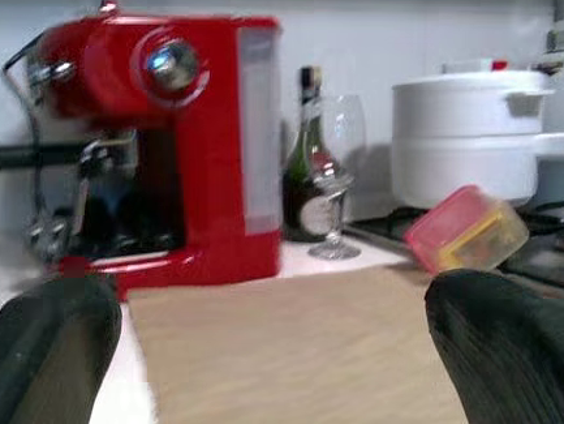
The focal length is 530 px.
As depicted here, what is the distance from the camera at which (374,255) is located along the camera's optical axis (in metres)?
0.66

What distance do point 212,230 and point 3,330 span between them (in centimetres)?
47.0

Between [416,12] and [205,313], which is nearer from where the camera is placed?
[205,313]

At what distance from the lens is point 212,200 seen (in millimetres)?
532

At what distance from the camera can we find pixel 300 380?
34.7 cm

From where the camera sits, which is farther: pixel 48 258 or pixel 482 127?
pixel 482 127

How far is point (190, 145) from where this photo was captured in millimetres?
514

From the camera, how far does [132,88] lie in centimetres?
47.4

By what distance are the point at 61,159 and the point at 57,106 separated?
6.9 cm

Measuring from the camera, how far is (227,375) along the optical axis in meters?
0.36

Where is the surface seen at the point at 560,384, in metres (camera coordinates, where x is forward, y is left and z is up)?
(0.066, -0.034, -0.021)

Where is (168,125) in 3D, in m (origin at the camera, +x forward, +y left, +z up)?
(0.518, 0.113, 0.085)

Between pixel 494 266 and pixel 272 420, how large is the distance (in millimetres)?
315

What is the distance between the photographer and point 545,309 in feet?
0.25

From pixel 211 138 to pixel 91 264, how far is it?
16.9cm

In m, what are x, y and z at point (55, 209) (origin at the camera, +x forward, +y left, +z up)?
(0.643, 0.287, 0.004)

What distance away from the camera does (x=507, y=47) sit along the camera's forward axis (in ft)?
3.25

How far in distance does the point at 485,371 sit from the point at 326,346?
0.32 m

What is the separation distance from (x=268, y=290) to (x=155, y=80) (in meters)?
0.23

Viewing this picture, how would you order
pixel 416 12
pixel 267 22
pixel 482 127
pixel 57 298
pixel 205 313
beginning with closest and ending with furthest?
pixel 57 298 < pixel 205 313 < pixel 267 22 < pixel 482 127 < pixel 416 12

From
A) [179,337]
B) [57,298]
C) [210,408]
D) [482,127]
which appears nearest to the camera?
[57,298]

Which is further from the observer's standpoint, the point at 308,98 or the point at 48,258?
the point at 308,98

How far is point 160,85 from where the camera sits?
18.99 inches
